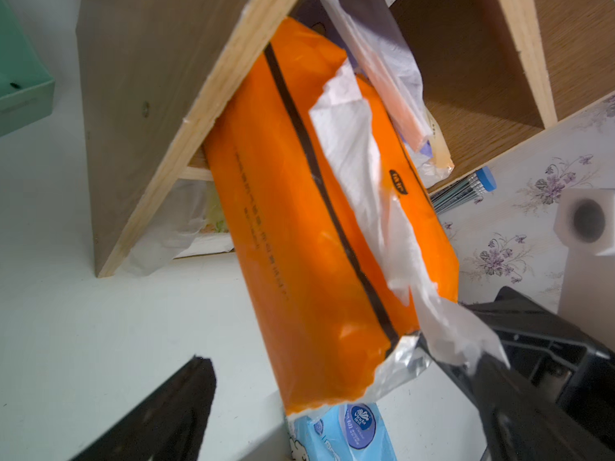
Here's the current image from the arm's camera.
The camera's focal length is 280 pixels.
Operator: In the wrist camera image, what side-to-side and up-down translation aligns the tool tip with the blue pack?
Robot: 1 millimetre to the right and 245 millimetres down
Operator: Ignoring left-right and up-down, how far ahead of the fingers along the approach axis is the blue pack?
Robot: 99 millimetres
